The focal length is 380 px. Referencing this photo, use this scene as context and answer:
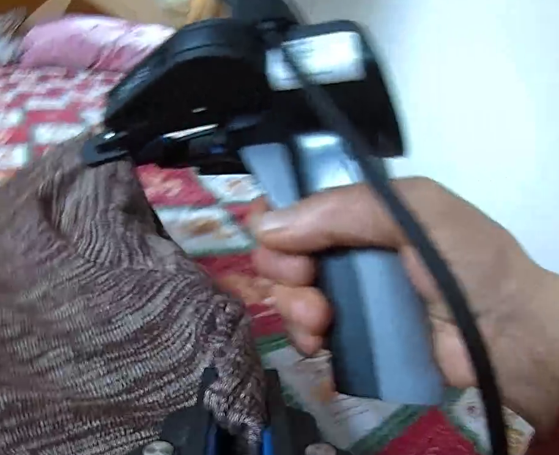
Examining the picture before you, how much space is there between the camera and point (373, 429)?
0.19m

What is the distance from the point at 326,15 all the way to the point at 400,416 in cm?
214.0

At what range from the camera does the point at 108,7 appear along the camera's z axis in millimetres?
1291

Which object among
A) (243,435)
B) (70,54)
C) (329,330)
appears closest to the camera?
(243,435)

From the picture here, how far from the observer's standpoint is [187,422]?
0.265 feet

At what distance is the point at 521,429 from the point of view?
0.23m

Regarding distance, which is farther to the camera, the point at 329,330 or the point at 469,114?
the point at 469,114

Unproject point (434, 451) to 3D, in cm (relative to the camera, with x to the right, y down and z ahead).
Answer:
(9.9, 12.9, 18.3)

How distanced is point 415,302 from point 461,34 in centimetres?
171.8

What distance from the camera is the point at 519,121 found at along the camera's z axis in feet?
4.07

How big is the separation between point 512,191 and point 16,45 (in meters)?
1.91

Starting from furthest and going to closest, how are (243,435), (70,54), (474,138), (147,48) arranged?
(474,138), (147,48), (70,54), (243,435)

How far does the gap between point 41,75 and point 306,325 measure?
1.14 meters

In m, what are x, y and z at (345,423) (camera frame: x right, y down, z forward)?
(0.039, 0.105, 0.183)

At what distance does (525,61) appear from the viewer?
1182 mm

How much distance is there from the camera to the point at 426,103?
1.54 m

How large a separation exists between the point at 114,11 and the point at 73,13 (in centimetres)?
18.0

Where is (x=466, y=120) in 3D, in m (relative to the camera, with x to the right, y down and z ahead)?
(0.797, -0.476, 1.411)

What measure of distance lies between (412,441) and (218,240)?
23.7 cm

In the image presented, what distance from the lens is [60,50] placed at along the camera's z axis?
988 mm

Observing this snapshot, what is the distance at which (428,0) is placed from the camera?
144.9 cm

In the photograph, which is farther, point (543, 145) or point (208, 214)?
point (543, 145)

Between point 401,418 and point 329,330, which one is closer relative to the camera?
point 329,330
